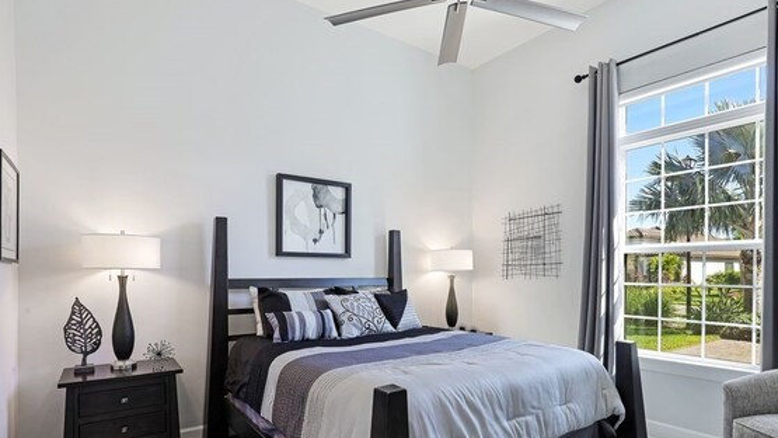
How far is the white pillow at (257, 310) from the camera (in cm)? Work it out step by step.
Edge pixels: (253, 285), (259, 336)
True size ≈ 36.9 cm
Size in the image = √((259 - 253)² + (336 - 285)²) = 51 px
Focal length ≈ 440 px
Distance = focal length × true size / size in the image = 440 × 36.9 / 51 = 318.4 cm
